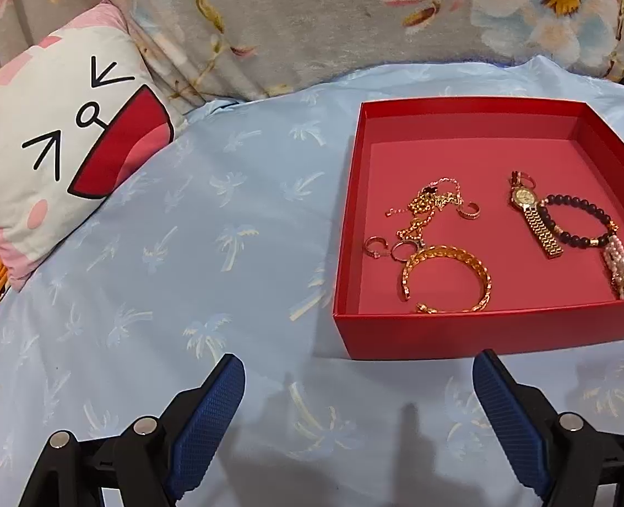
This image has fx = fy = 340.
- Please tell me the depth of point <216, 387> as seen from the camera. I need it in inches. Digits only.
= 3.5
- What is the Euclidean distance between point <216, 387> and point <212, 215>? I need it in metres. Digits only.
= 0.251
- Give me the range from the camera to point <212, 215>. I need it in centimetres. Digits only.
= 31.8
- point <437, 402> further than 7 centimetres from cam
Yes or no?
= Yes
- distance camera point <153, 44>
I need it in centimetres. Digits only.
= 44.3
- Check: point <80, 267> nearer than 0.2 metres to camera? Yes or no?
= No
